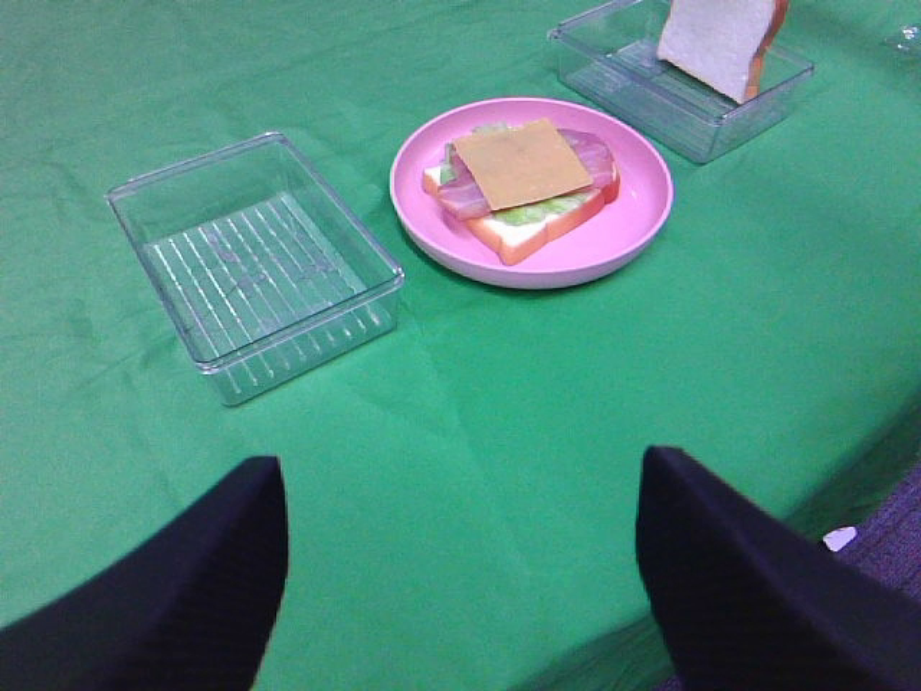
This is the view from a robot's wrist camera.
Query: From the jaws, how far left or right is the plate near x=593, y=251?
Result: Right: 0.105m.
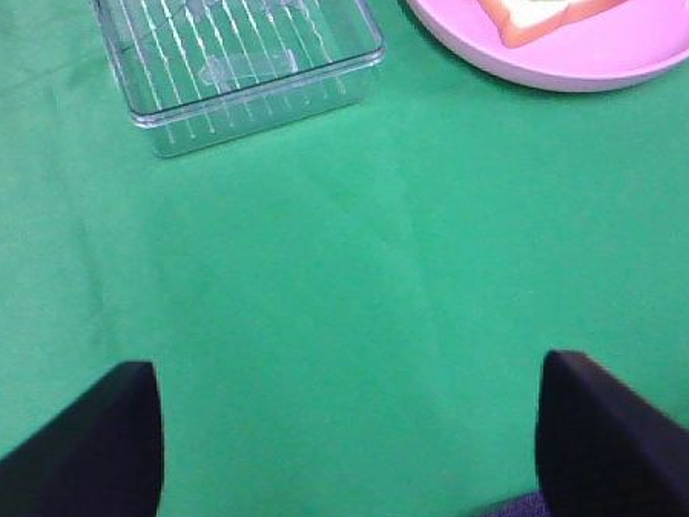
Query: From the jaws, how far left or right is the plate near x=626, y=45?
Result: Right: 0.174m.
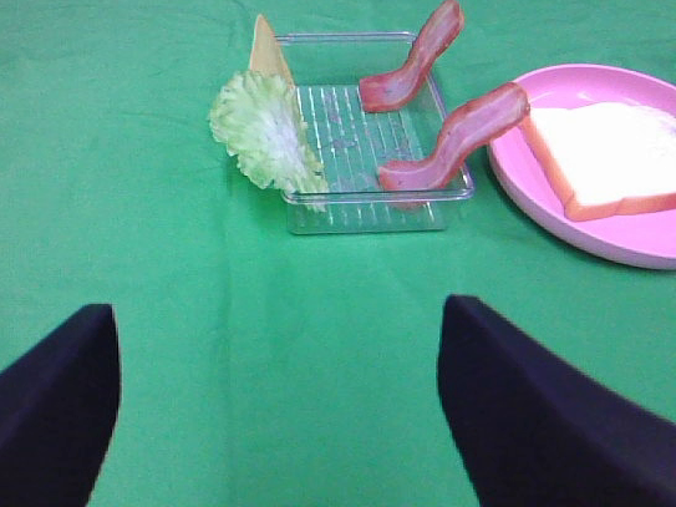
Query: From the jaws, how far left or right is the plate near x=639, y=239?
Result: Right: 0.272m.
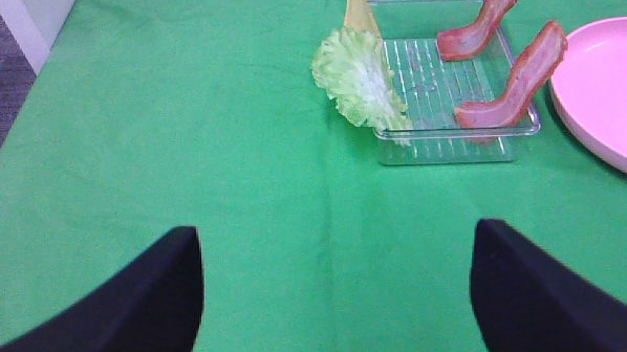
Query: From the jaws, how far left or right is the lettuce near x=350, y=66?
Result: Right: 0.020m.
